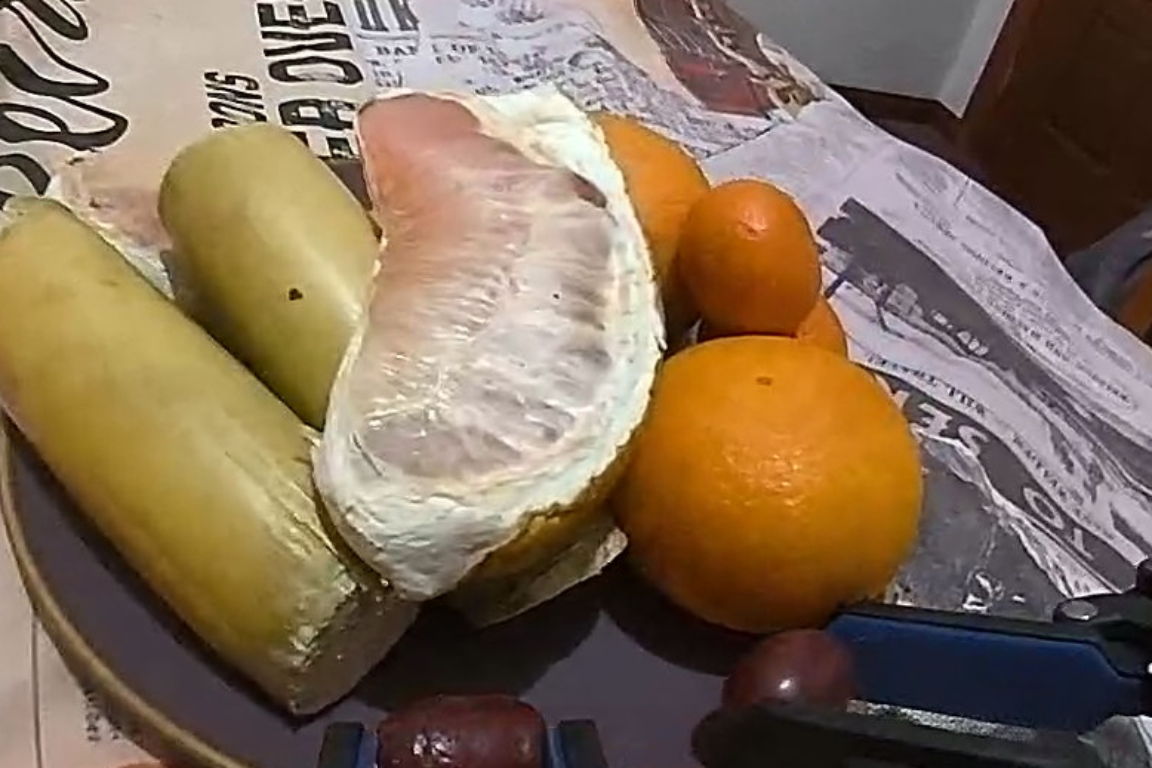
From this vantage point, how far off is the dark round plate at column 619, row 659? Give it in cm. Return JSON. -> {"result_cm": 17.1}
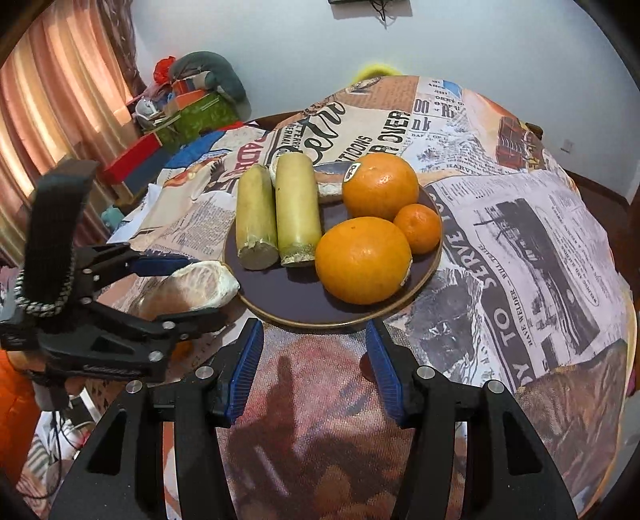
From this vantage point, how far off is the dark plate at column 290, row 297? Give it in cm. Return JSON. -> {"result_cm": 18.4}
